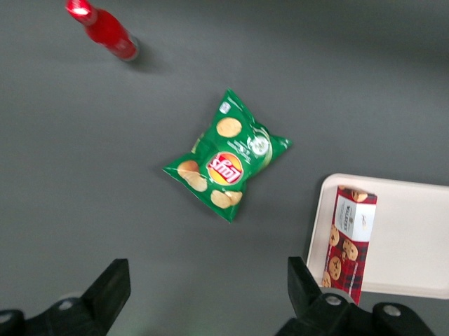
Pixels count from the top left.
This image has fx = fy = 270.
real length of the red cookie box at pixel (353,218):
21 centimetres.
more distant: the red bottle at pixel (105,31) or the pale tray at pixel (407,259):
The pale tray.
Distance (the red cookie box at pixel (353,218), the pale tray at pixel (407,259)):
23 centimetres.
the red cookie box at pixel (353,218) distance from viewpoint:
52 centimetres.
